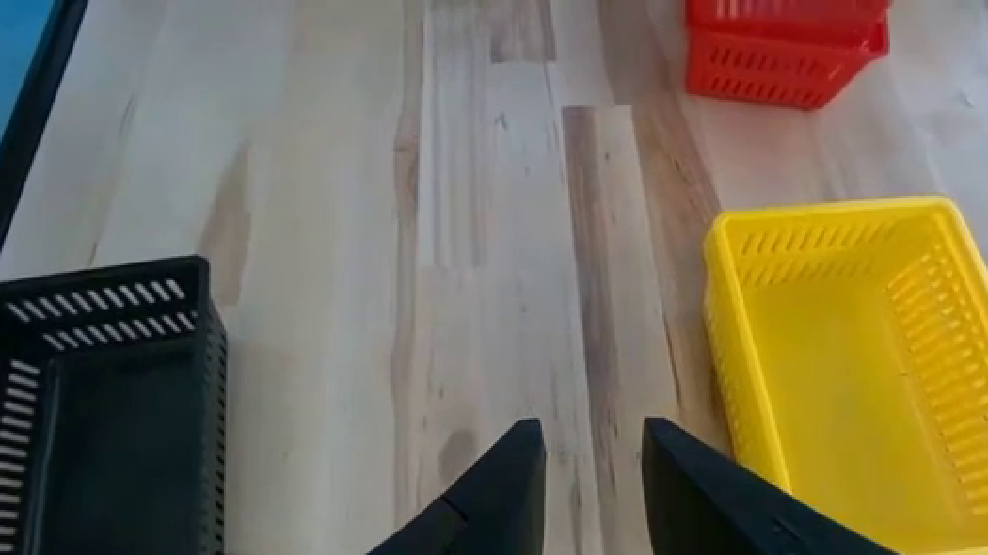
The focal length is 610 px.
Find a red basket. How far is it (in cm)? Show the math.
Position in the image: (781, 68)
Opposite edges: (687, 68), (864, 64)
Span in pixels = sqrt((864 - 687)**2 + (68 - 64)**2) = 177 px
Physical span ~ 10.0 cm
Depth = focal length * physical span / span in pixels = 610 * 10.0 / 177 = 34.5 cm
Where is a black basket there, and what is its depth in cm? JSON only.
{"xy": [74, 396], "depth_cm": 29.2}
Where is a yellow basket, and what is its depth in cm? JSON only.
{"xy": [891, 414], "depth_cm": 30.3}
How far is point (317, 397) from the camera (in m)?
0.30
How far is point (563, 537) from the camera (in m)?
0.28
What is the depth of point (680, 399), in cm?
30.5
